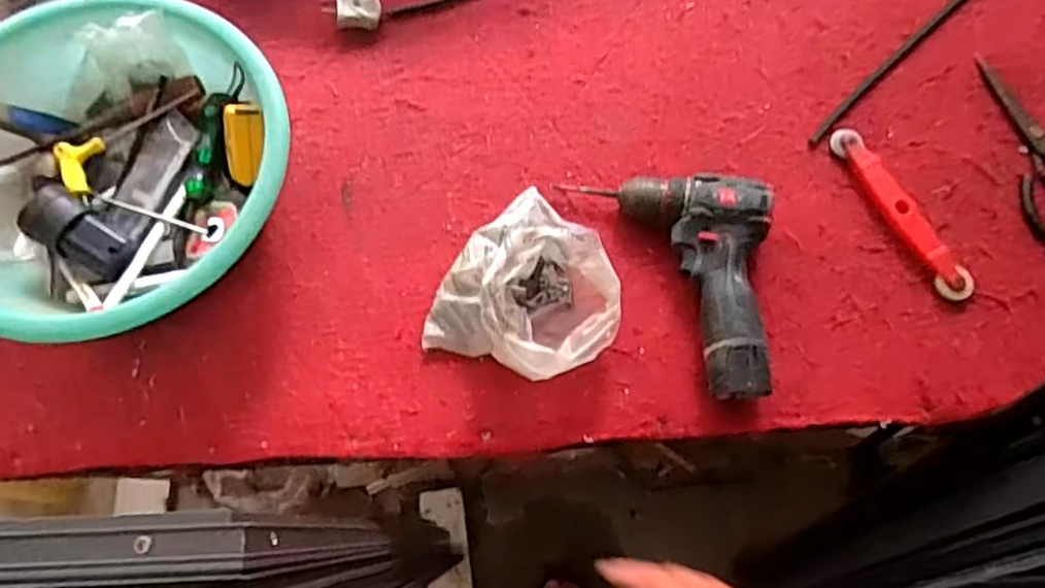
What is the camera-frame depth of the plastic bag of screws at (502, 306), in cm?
61.9
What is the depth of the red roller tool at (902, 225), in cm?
67.7
